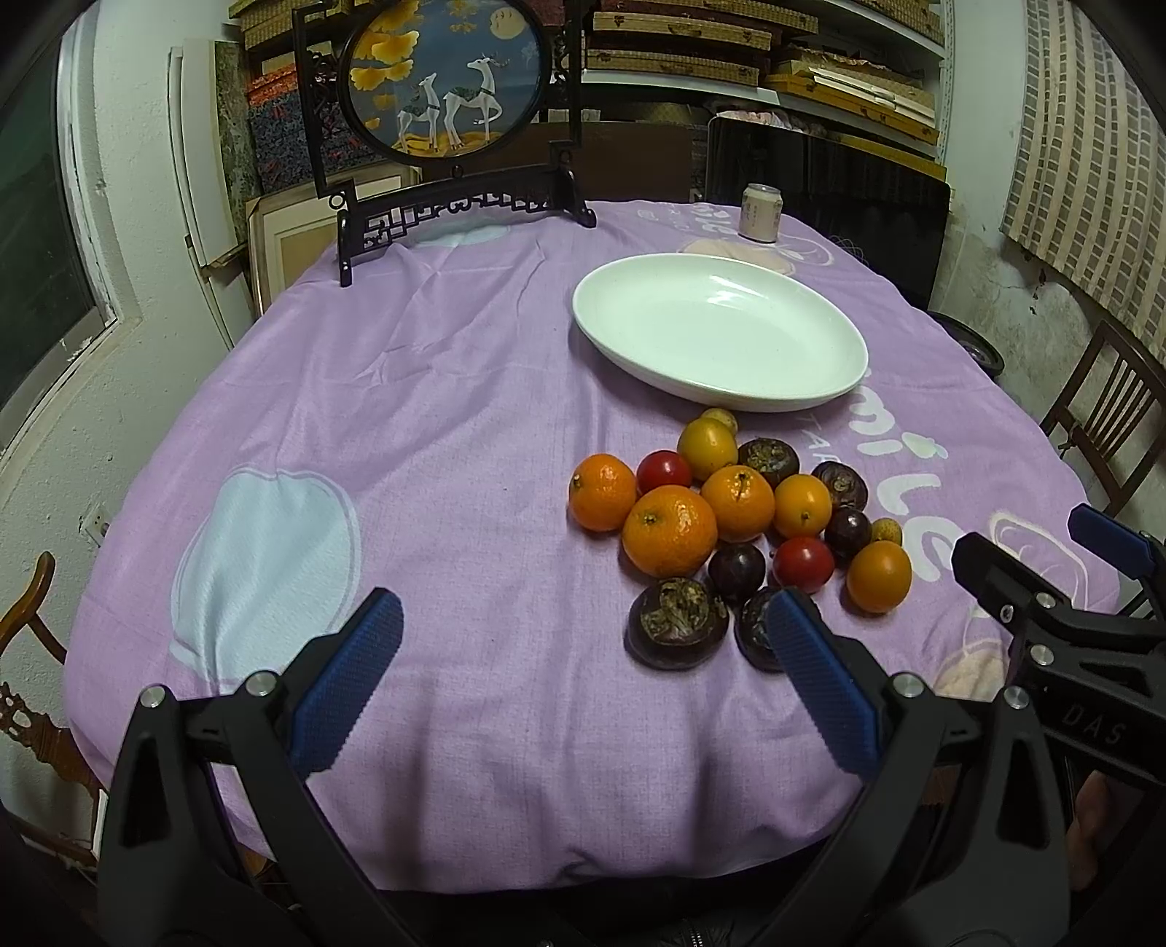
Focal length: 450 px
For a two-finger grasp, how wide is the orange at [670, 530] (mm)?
42 millimetres
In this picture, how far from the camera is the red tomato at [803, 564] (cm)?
19.2 centimetres
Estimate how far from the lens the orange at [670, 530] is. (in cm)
19.6 centimetres
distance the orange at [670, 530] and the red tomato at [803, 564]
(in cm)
6.9 centimetres
